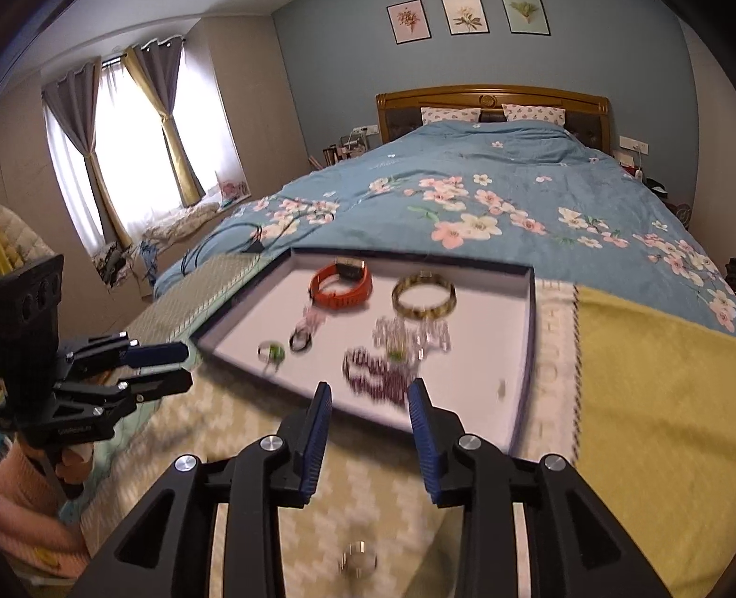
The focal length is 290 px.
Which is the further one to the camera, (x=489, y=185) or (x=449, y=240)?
(x=489, y=185)

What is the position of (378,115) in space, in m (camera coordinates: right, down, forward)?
(0.090, -1.606, 2.149)

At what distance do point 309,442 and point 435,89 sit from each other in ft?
7.87

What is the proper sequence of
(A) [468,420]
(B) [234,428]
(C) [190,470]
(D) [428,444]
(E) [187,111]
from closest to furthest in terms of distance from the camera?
1. (C) [190,470]
2. (D) [428,444]
3. (A) [468,420]
4. (B) [234,428]
5. (E) [187,111]

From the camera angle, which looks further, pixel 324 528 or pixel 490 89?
pixel 490 89

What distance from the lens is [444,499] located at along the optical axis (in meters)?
0.06

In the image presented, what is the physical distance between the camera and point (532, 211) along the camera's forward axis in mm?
638

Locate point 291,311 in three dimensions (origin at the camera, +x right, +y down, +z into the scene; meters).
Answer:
(-0.083, 0.013, 0.307)

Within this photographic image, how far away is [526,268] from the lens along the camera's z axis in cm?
24.7

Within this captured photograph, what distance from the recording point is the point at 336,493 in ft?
0.48

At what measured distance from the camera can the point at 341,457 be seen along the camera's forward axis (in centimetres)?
16.8

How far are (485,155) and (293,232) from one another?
899 mm

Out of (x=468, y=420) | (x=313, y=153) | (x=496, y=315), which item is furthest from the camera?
(x=313, y=153)

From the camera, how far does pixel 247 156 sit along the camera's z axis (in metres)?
2.18

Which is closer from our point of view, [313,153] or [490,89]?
[490,89]

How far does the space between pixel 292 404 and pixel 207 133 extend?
286.9 centimetres

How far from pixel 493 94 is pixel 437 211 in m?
1.77

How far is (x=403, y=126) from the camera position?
200.7cm

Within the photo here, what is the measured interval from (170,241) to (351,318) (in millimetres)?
2144

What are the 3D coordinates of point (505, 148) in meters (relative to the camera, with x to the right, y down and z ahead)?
(0.732, -0.820, 1.277)

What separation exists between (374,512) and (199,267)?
519 millimetres

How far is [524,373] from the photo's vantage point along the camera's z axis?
169 mm

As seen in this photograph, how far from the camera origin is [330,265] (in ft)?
1.08
